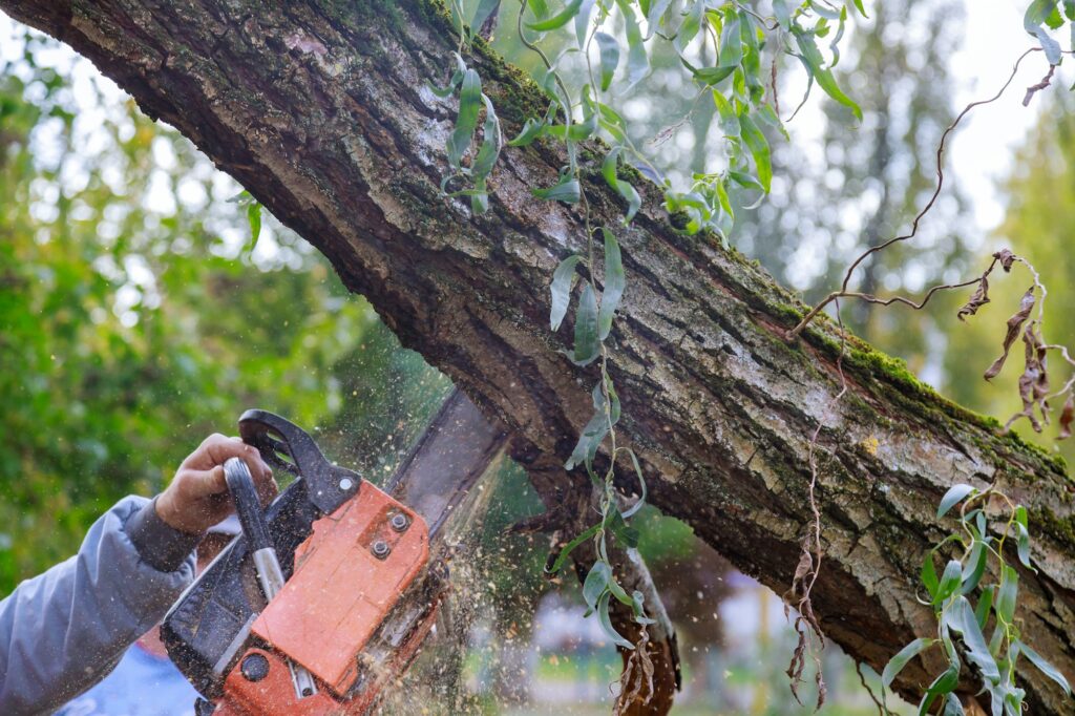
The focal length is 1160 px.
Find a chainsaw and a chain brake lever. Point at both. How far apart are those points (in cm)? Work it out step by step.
Chainsaw: at (325, 571), depth ≈ 102.2 cm
Chain brake lever: at (298, 458), depth ≈ 106.8 cm
Offset in the image plane ≈ 10.2 cm
Depth offset = 106.8 - 102.2 = 4.6 cm
Total distance = sqrt(offset in the image plane^2 + depth offset^2) = sqrt(10.2^2 + 4.6^2) = 11.2 cm
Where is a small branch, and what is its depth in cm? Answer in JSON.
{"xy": [917, 217], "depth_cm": 88.8}
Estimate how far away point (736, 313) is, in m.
0.95
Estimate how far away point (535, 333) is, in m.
0.93
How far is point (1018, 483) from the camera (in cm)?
96.1
